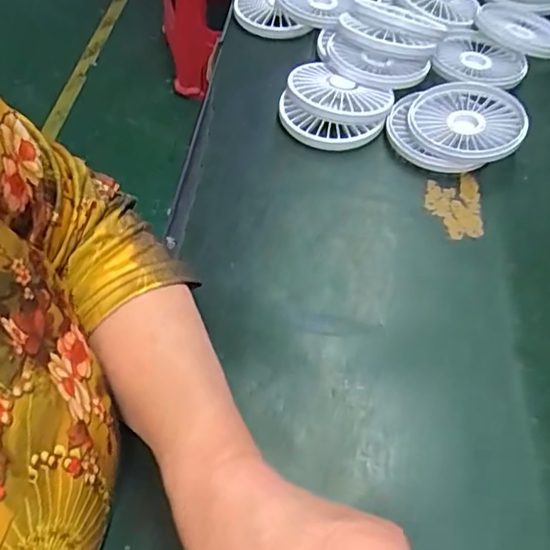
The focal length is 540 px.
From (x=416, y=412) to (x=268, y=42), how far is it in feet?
1.27

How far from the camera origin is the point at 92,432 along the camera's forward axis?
23.3cm

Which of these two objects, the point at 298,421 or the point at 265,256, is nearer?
the point at 298,421

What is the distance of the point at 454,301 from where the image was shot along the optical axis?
356mm

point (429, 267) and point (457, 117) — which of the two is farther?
point (457, 117)

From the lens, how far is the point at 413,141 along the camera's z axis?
0.43 m

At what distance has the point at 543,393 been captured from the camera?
326 mm

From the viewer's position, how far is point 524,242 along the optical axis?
0.39 meters

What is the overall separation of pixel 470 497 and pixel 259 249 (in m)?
0.20

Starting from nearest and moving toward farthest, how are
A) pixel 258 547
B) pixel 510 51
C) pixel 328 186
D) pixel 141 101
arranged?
pixel 258 547
pixel 328 186
pixel 510 51
pixel 141 101

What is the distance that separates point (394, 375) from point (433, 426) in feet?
0.12

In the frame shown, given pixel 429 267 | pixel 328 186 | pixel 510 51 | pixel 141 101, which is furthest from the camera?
pixel 141 101

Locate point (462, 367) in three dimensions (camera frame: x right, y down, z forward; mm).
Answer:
(115, 56, 332)

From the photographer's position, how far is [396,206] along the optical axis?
1.326 ft

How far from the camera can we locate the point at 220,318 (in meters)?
0.34

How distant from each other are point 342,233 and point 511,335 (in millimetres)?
129

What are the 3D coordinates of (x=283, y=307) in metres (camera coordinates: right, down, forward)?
(0.005, 0.021, 0.351)

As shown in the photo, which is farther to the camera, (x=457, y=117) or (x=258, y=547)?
(x=457, y=117)

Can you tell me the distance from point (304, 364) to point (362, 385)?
3.6cm

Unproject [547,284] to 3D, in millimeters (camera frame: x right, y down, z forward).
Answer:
(184, 6, 367)

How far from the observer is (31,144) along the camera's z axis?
24.7 cm

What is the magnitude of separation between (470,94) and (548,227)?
0.458 feet

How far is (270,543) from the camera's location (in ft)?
0.61
